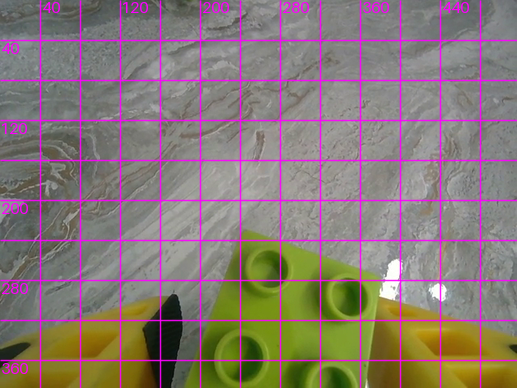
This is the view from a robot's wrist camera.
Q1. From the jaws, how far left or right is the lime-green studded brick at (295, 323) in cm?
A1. Right 0.5 cm.

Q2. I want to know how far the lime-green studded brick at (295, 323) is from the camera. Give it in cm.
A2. Approx. 6.0 cm.

